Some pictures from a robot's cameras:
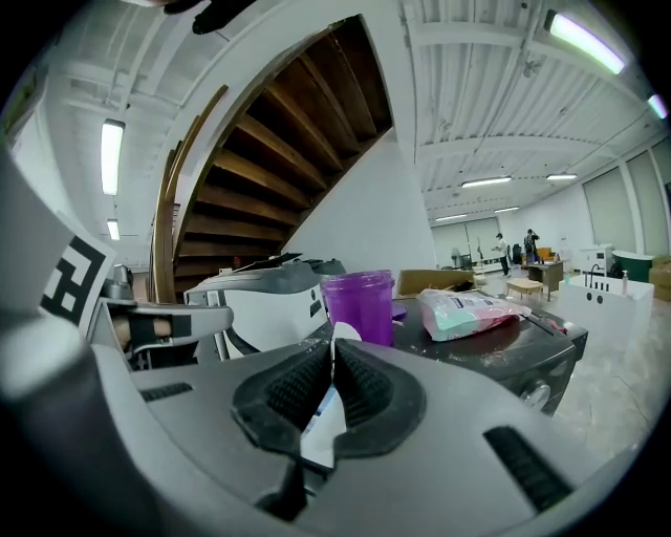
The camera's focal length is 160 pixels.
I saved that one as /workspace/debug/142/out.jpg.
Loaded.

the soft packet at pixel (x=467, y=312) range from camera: 26.6 cm
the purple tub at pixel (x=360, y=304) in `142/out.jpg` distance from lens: 29.4 cm
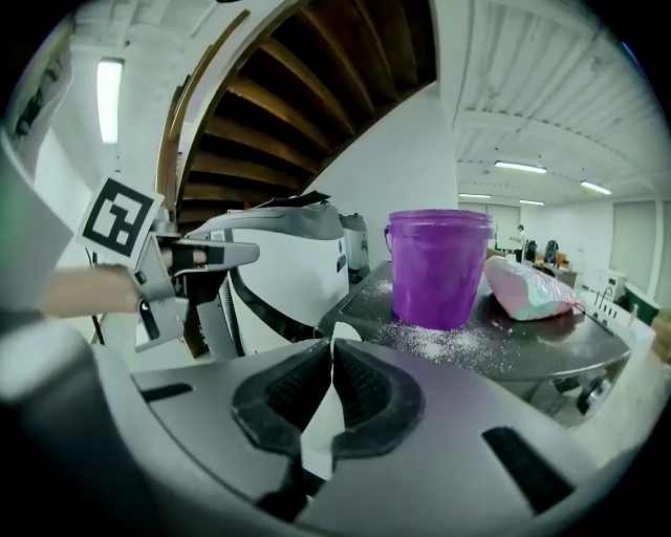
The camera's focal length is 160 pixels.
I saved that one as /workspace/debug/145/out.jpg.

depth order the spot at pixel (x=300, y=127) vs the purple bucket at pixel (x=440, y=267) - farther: The spot at pixel (x=300, y=127)
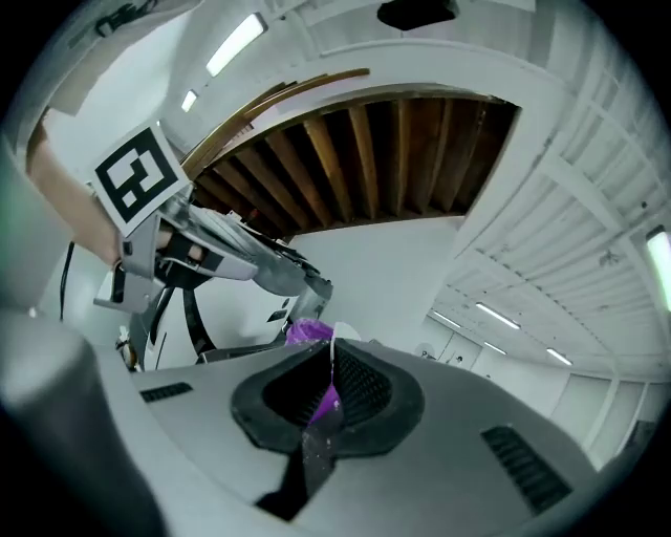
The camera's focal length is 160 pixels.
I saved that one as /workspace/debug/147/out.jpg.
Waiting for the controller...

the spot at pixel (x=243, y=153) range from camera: 94.2 cm
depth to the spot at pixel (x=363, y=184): 122.8 cm
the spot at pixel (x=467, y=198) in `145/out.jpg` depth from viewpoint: 392.4 cm
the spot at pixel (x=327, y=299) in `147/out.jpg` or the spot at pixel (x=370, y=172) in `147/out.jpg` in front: The spot at pixel (x=370, y=172) in `147/out.jpg`
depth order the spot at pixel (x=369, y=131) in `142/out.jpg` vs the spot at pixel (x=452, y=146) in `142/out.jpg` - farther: The spot at pixel (x=452, y=146) in `142/out.jpg`
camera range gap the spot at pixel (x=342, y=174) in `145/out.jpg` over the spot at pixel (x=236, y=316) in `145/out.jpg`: 101.4 cm
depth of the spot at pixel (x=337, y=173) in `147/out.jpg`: 118.6 cm
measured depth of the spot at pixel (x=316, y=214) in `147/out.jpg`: 159.2 cm
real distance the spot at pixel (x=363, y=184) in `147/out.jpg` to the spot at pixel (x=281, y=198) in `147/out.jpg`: 78.2 cm
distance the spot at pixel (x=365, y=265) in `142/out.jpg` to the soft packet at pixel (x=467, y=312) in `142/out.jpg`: 139.1 cm
